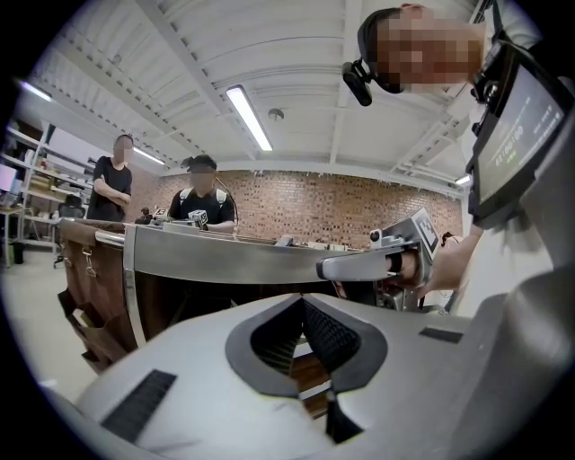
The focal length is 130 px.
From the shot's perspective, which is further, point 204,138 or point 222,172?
point 222,172

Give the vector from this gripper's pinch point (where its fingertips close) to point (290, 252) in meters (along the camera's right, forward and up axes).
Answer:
(-0.009, 0.160, 0.005)

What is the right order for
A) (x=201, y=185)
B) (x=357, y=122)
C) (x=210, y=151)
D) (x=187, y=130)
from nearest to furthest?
(x=201, y=185) → (x=357, y=122) → (x=187, y=130) → (x=210, y=151)

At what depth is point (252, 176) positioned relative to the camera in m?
2.303

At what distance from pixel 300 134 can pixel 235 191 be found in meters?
1.449

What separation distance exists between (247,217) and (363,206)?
1977 mm

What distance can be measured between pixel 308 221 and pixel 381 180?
1.540 m

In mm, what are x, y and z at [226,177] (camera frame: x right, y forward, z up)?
(-1212, 2329, 969)

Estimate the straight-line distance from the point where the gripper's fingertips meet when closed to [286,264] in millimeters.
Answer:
158

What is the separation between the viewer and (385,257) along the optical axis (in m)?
0.132

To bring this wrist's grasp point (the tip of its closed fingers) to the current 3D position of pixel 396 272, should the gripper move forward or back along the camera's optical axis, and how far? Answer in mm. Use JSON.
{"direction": "forward", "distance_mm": 29}

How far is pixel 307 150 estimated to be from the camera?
2.077m

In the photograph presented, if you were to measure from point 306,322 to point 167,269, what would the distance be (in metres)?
0.230

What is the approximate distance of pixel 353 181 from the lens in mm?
2153

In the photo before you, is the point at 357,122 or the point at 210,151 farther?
the point at 210,151

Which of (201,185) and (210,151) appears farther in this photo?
(210,151)

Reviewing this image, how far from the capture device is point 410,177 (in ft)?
6.521

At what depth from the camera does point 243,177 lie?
2313 millimetres

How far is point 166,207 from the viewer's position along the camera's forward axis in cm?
227.4

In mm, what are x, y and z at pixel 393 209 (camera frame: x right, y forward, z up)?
(1804, 2062, 336)

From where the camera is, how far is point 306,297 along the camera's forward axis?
97 millimetres

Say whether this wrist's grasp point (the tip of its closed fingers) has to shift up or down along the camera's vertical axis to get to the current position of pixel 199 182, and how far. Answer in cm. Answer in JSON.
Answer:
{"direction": "up", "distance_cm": 34.3}

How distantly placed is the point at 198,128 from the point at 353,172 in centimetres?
265.0

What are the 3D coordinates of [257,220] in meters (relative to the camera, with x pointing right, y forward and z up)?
(-0.567, 2.238, 0.137)

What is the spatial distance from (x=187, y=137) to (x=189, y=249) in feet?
9.031

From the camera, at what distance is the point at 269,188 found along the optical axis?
2.263 metres

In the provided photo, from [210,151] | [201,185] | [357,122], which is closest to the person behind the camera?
[201,185]
